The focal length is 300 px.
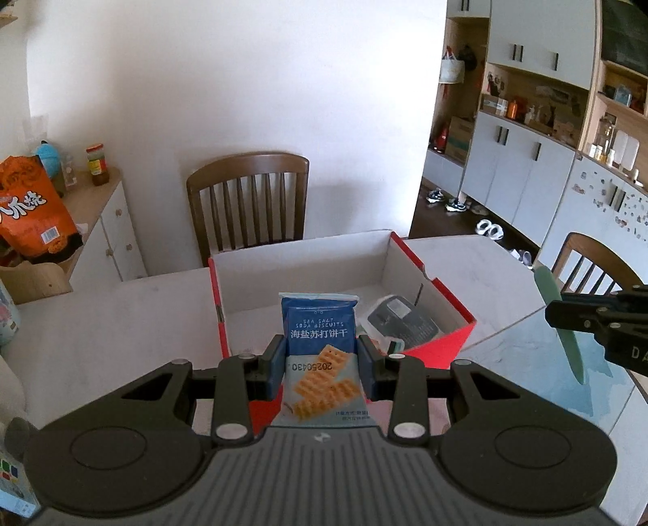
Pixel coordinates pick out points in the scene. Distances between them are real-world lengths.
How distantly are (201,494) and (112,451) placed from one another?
0.023m

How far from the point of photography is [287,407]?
0.397 ft

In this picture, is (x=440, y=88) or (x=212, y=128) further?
(x=440, y=88)

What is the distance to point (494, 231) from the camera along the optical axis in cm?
223.8

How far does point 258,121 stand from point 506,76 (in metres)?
2.402

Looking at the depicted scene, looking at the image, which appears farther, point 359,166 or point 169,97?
point 359,166

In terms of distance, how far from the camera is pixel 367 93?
3.357 feet

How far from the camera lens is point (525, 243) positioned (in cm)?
207.5

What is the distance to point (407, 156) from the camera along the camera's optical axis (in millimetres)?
1264

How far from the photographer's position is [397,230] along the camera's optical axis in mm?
1516

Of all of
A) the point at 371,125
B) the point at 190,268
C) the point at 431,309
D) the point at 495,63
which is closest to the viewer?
the point at 431,309

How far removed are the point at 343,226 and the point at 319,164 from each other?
0.336 meters

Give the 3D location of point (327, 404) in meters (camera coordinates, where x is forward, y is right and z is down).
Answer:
(0.122, 0.003, 0.058)

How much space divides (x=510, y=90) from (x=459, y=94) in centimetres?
57.4

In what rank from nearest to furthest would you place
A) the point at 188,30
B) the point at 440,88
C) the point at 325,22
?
the point at 188,30 < the point at 325,22 < the point at 440,88

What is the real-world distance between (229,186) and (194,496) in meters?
1.082

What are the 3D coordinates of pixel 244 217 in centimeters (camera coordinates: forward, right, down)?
(109.7, -28.7, -19.8)

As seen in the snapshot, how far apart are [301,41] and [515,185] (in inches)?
77.07

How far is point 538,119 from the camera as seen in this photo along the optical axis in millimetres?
1781

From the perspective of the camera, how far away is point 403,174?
1.317 m

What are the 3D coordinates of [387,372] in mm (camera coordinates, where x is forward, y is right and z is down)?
(101, 24, 36)

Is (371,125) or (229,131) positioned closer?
(229,131)

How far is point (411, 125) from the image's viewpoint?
46.14 inches
